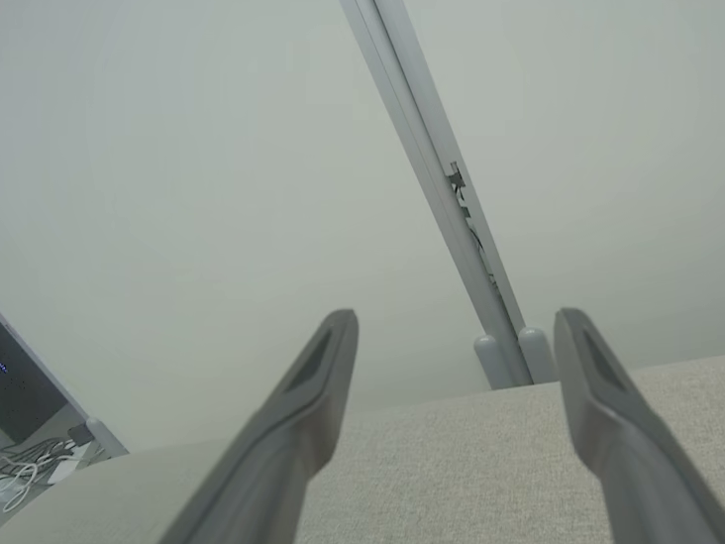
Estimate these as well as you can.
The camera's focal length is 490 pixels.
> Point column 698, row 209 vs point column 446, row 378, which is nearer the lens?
Point column 698, row 209.
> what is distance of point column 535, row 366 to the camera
65.3 centimeters.
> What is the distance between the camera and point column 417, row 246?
66.6 centimeters.
